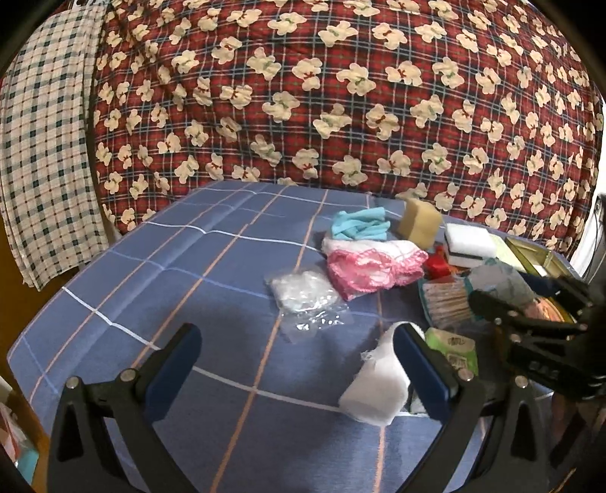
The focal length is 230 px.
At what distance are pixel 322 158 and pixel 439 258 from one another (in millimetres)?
341

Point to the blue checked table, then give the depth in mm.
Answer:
(182, 273), 227 mm

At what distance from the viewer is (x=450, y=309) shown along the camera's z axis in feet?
0.541

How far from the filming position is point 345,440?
0.107 metres

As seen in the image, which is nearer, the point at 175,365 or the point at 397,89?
the point at 175,365

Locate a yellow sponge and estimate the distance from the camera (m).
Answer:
(419, 223), 0.287 m

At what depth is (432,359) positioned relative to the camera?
72 mm

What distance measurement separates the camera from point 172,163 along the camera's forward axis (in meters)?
0.534

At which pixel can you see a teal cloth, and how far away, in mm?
(360,225), 254 mm

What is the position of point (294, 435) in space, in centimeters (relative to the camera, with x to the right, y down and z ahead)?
(-0.1, 10.6, 11.0)

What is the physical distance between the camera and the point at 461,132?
347 millimetres

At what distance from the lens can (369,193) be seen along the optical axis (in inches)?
19.26

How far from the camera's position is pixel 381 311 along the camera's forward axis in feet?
0.667

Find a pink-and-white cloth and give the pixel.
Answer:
(373,265)

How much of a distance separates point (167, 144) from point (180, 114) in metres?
0.095

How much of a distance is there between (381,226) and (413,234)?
78mm

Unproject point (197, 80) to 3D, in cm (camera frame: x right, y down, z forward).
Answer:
(-22.2, -40.2, 37.0)

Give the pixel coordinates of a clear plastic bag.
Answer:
(303, 294)

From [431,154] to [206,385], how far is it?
21.15 inches

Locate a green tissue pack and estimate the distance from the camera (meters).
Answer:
(453,347), 0.134 meters

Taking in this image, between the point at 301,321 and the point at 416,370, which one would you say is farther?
the point at 301,321

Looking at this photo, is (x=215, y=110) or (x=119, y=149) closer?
(x=215, y=110)

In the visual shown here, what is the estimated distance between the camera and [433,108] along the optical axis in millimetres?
334
